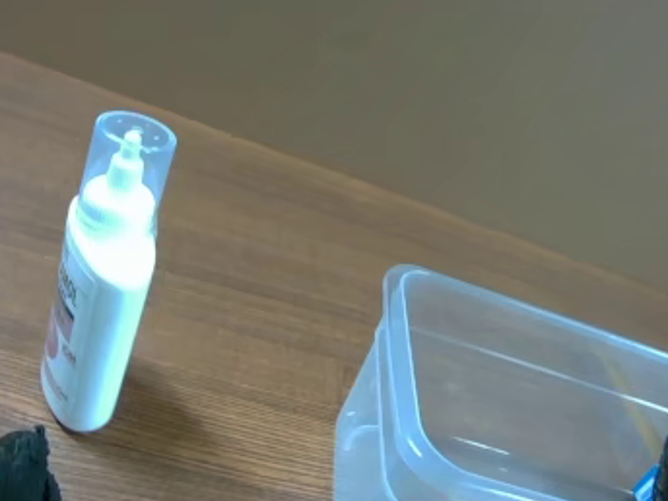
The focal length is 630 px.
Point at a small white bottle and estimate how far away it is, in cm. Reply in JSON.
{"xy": [111, 216], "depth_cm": 23.6}
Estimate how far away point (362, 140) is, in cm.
60.9
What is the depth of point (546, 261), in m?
0.656
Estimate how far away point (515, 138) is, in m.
0.611
